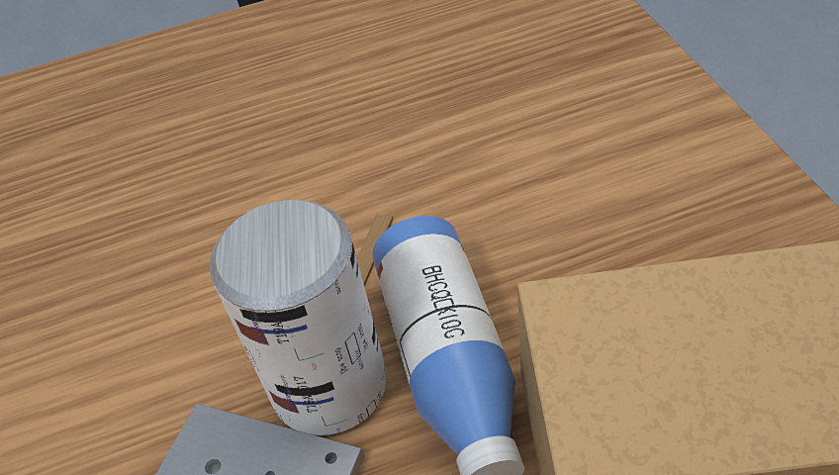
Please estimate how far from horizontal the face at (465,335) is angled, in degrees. 15
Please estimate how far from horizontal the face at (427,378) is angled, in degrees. 42
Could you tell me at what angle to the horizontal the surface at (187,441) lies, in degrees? 0
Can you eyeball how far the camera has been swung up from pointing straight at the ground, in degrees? 42
